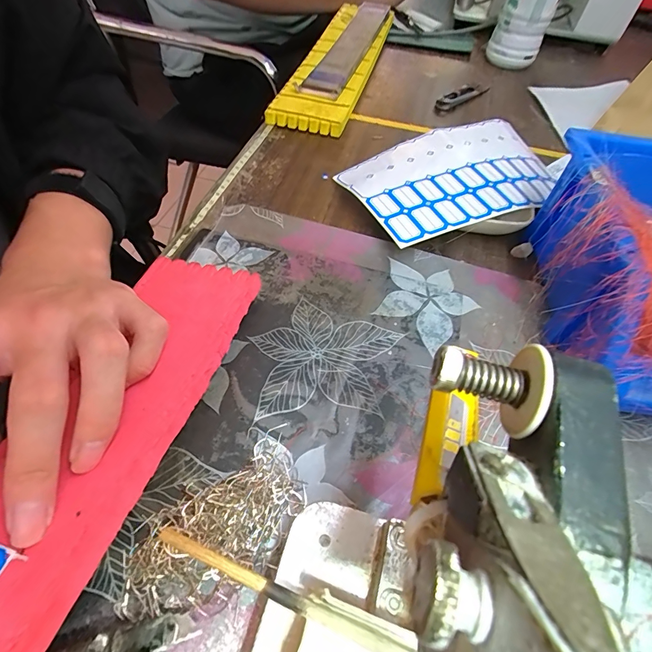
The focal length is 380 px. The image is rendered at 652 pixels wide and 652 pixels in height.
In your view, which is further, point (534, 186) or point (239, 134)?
point (239, 134)

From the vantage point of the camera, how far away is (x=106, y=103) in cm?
30.7

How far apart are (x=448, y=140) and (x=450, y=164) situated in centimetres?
3.3

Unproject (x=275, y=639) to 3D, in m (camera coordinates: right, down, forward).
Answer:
(-0.018, 0.111, 0.133)

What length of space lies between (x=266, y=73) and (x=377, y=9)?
199 millimetres

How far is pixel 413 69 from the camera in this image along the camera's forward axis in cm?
49.9

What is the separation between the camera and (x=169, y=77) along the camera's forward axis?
798 mm

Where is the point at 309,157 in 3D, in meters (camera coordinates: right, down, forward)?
(-0.016, -0.161, 0.361)

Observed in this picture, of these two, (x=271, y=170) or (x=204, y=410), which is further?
(x=271, y=170)

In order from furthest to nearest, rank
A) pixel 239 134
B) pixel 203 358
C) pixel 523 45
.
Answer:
pixel 239 134, pixel 523 45, pixel 203 358

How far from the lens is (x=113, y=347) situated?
0.515ft

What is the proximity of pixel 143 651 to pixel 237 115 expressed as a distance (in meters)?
0.821

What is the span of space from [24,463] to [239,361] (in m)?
0.107

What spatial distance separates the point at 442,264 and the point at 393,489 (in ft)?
0.545

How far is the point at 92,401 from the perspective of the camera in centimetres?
15.2

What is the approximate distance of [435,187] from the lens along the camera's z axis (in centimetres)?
29.5

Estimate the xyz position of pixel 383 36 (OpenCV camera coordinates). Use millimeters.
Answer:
(79, -397, 517)

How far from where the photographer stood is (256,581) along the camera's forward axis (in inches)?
4.86

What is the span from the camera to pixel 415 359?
9.05 inches

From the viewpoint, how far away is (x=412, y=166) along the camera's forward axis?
31.6cm

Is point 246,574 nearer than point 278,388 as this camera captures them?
Yes

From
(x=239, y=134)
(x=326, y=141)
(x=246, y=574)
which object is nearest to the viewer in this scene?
(x=246, y=574)

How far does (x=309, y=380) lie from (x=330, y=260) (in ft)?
0.328
